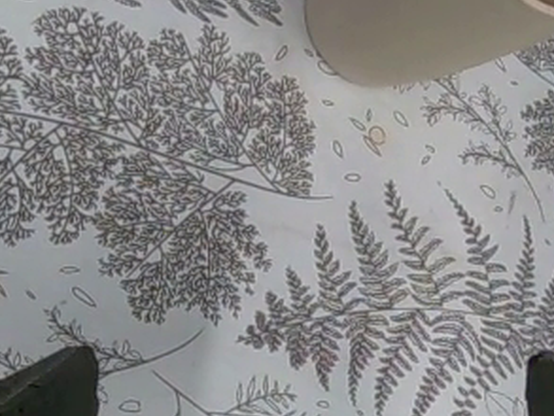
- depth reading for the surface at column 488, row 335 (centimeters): 30.3
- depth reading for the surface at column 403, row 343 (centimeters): 28.5
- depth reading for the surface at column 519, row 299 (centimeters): 31.3
